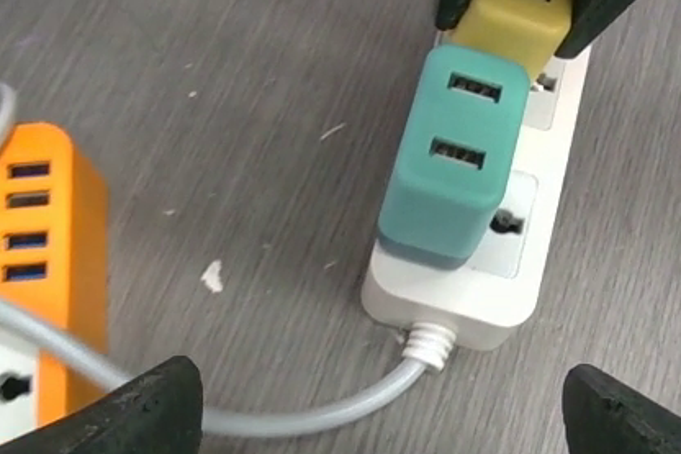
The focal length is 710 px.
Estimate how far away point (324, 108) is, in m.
0.248
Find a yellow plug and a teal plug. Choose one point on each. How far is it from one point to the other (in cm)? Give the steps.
Yellow plug: at (516, 22), depth ≈ 16.8 cm
Teal plug: at (452, 166), depth ≈ 15.8 cm
Offset in the image plane ≈ 4.0 cm
Depth offset = 16.8 − 15.8 = 1.0 cm
Straight-line distance = √(offset in the image plane² + depth offset²) = √(4.0² + 1.0²) = 4.1 cm
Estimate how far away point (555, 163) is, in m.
0.210
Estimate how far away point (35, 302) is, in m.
0.190
